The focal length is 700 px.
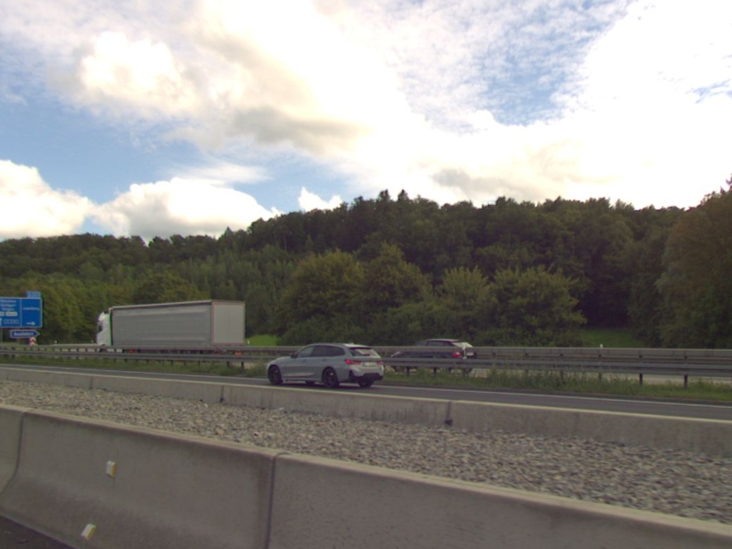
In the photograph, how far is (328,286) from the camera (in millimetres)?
59638

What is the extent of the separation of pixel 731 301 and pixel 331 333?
101 ft

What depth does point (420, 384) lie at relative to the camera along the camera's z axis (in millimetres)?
21092

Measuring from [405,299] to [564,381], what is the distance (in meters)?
32.9

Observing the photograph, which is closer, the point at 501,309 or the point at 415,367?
the point at 415,367

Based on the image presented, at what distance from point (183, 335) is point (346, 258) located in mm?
17415

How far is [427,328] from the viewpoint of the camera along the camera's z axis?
48216mm

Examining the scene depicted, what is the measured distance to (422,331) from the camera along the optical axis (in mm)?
48674

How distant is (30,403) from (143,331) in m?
44.8

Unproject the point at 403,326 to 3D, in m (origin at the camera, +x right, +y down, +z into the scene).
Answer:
(2.71, 3.67, 50.03)

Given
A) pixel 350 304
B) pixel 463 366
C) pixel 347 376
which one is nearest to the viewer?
pixel 347 376

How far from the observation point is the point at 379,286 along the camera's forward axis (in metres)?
53.0

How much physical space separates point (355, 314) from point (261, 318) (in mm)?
11363

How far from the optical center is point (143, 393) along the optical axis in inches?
384

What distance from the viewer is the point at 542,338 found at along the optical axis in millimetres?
43094

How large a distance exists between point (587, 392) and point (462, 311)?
1151 inches

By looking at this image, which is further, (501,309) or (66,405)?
(501,309)

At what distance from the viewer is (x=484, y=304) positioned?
1817 inches

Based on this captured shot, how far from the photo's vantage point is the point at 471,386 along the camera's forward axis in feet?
76.4

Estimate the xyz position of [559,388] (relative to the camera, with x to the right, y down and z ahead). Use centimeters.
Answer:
(603, 344, 2135)

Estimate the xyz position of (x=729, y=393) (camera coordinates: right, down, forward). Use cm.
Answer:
(962, 307, 1784)

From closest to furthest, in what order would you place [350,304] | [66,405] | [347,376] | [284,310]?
[66,405] → [347,376] → [350,304] → [284,310]

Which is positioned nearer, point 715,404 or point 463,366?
point 715,404
